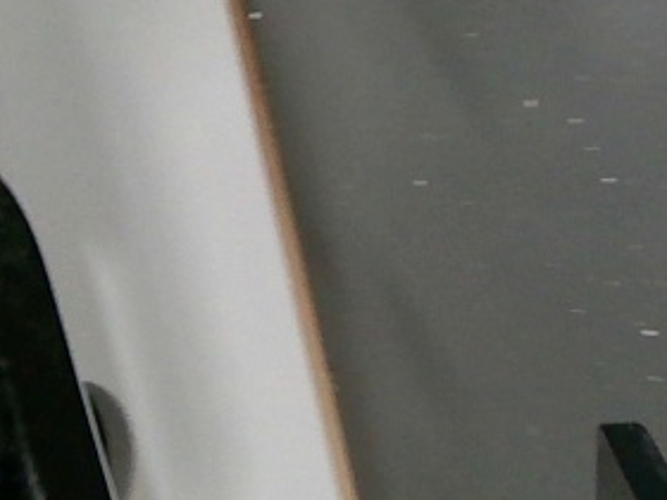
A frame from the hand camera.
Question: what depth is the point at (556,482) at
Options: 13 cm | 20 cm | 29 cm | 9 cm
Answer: 29 cm

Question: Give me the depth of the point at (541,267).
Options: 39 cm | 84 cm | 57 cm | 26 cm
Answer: 26 cm

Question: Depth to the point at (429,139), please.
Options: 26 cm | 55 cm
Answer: 26 cm

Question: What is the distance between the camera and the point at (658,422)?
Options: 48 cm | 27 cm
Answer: 27 cm

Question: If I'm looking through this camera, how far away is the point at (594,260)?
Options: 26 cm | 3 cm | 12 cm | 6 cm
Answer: 26 cm

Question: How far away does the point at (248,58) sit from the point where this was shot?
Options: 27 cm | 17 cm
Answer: 27 cm

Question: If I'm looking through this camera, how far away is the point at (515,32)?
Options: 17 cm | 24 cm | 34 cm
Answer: 24 cm

